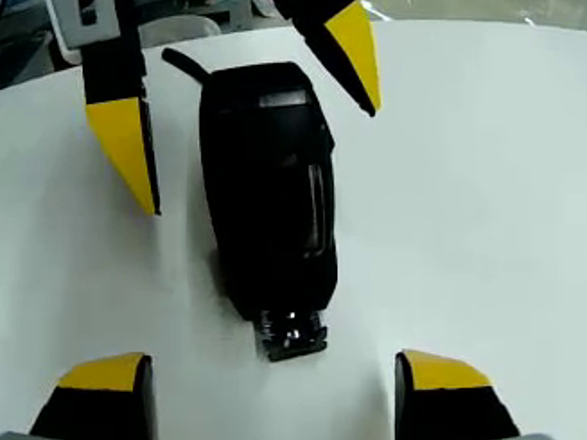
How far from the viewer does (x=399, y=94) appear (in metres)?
0.264

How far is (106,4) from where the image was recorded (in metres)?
0.110

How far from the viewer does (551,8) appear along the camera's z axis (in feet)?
8.184

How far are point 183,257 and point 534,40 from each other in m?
0.432

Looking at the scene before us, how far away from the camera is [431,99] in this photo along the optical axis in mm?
259

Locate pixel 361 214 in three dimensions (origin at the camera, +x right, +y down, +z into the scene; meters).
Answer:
(0.036, -0.002, 0.197)

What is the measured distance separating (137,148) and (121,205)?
8.2 cm

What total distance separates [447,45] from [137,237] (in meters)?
0.318

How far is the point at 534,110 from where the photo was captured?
0.835 ft

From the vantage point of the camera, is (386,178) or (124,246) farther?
(386,178)

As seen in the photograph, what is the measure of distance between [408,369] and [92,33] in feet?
0.500

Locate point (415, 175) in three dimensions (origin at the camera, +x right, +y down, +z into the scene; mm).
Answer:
(71, -25, 213)

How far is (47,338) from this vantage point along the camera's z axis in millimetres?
151

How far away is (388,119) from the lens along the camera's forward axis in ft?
0.805

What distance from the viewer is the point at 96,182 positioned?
0.708 ft

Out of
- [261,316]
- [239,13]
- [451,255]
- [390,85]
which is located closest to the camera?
[261,316]

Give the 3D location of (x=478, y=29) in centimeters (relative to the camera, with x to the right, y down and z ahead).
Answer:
(20.8, -20.3, 34.6)

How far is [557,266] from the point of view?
170 millimetres

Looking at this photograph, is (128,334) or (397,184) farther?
(397,184)

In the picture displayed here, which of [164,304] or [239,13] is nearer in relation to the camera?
[164,304]

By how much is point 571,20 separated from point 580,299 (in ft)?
12.014

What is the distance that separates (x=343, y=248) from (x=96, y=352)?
0.419 ft

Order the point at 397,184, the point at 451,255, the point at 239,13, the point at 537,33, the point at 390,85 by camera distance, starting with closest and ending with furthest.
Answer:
the point at 451,255 → the point at 397,184 → the point at 390,85 → the point at 537,33 → the point at 239,13
